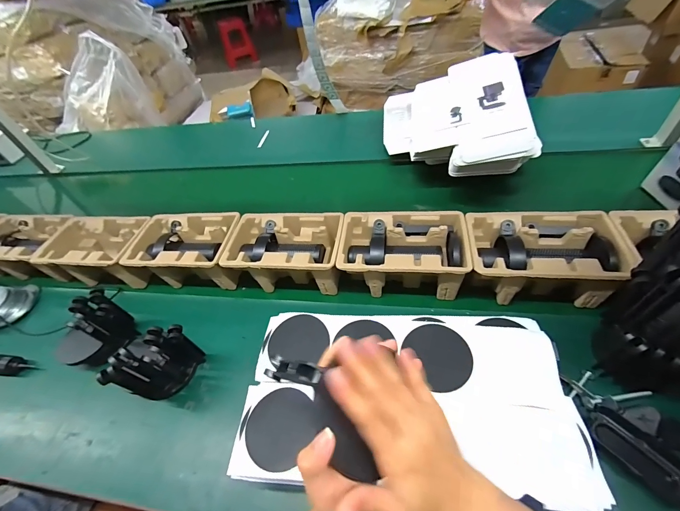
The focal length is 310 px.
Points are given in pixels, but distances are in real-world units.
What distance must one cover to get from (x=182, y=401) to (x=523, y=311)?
2.093 ft

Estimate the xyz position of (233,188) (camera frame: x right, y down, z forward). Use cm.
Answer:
(-35.9, -22.5, 103.2)

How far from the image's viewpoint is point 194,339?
0.608 metres

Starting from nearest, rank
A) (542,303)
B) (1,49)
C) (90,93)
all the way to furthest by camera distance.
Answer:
(542,303), (90,93), (1,49)

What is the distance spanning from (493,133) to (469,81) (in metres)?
0.259

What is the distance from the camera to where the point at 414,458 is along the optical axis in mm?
226

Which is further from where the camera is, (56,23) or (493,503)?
(56,23)

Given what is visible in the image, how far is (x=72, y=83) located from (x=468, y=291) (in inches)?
73.70

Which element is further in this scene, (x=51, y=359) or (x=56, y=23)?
(x=56, y=23)

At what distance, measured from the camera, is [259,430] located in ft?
1.335

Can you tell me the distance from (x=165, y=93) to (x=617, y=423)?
281.9cm

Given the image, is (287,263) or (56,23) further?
(56,23)

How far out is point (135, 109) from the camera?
1.422 metres

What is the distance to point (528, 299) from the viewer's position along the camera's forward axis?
1.882ft

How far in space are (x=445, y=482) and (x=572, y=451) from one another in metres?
0.215

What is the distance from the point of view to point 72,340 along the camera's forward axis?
0.601 metres

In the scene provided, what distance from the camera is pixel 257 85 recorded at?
222.3 centimetres

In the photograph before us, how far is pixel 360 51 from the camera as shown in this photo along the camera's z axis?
6.121 ft

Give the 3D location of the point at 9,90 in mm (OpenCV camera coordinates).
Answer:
(-2003, -998, 1852)

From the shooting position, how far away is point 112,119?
4.485ft

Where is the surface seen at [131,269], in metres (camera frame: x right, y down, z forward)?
(-0.454, 0.030, 0.666)

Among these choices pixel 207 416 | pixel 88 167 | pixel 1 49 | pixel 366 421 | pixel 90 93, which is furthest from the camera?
pixel 1 49

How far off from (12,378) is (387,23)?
6.592 ft
